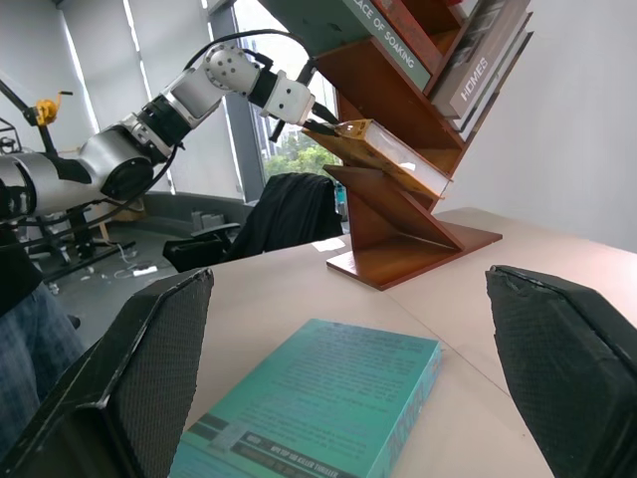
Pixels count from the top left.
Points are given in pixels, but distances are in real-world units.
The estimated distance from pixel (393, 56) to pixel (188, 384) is 19.6 inches.
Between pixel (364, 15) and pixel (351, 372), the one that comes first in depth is pixel (351, 372).
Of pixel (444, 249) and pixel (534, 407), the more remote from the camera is pixel (444, 249).
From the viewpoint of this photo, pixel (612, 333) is 2.5 inches away.
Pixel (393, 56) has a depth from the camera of 19.1 inches.
